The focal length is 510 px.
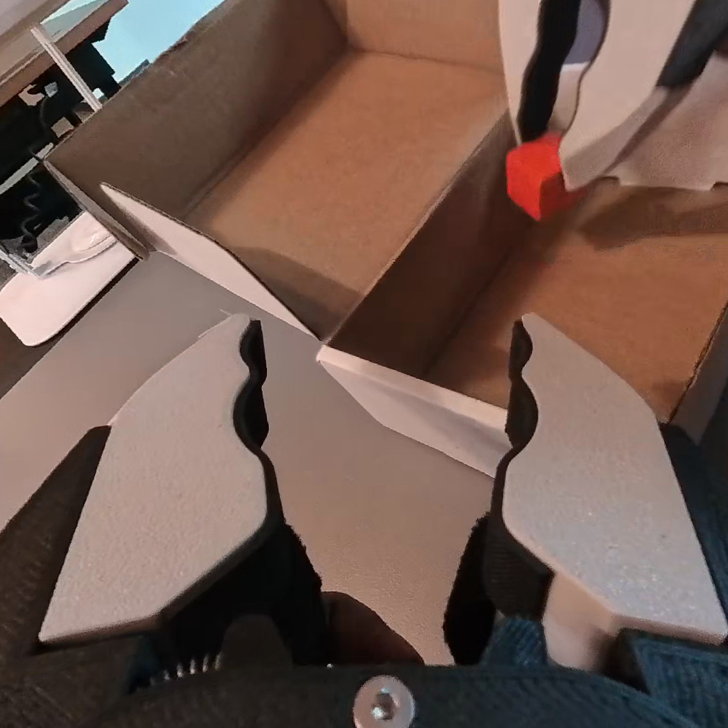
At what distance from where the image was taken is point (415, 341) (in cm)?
20.6

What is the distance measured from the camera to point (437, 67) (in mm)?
232

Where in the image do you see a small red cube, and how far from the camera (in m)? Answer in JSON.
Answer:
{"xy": [539, 180], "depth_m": 0.181}

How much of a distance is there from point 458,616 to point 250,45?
24.9cm

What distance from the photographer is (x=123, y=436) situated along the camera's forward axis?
8.9 centimetres

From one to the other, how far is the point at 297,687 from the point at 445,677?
0.048 feet

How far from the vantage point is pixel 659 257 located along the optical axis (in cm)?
19.5

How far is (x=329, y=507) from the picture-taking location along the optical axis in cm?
20.1

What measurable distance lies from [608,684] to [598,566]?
0.056ft

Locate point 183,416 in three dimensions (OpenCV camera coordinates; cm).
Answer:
(-3.1, 0.9, 9.3)

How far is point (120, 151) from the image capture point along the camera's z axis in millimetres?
215

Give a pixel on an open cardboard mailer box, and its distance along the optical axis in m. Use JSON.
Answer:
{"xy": [241, 87], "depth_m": 0.237}

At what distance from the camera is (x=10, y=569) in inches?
2.73

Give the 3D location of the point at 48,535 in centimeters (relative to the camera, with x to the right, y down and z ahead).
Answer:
(-4.3, 2.3, 7.3)

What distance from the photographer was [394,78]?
0.781ft
